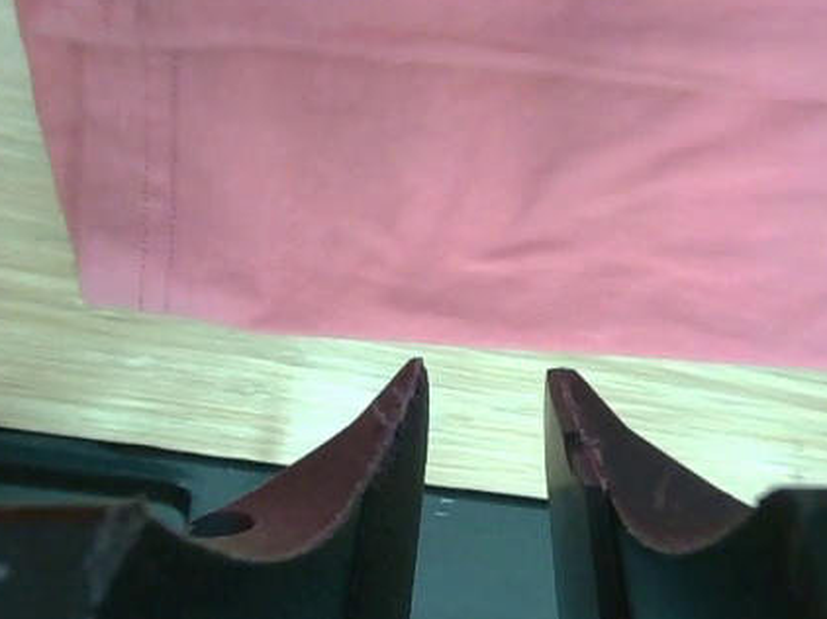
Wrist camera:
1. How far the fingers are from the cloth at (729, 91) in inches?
4.3
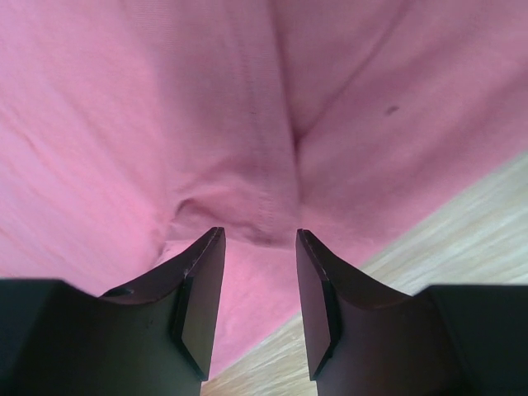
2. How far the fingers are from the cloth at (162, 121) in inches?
3.3
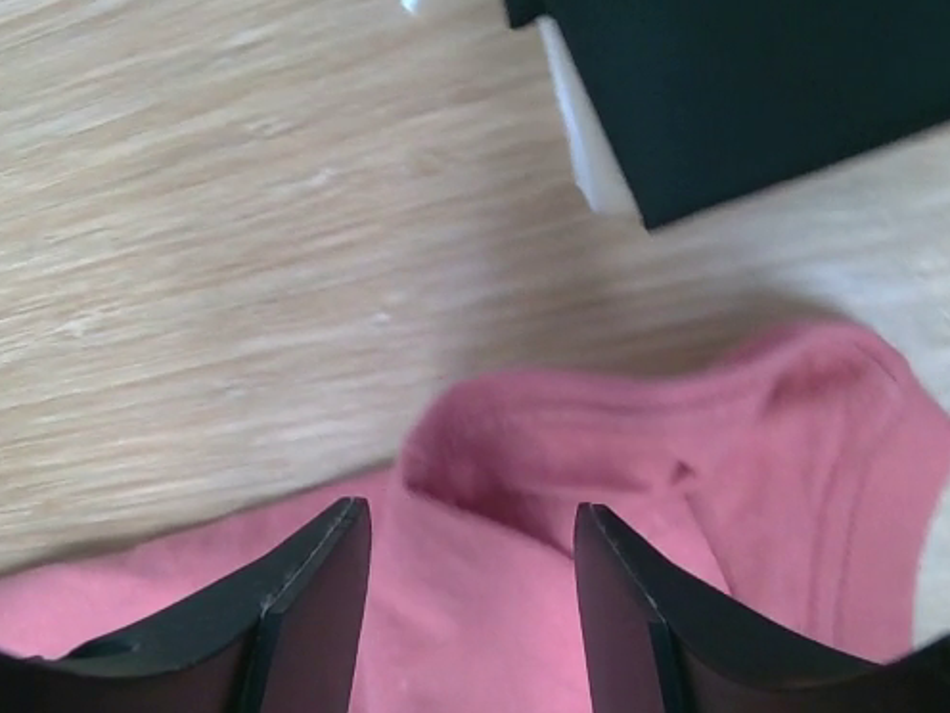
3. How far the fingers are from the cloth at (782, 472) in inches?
3.9
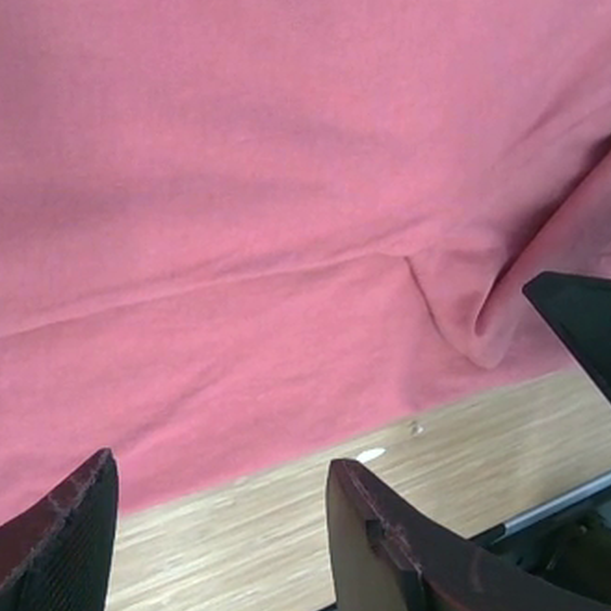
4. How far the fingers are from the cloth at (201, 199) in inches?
5.0
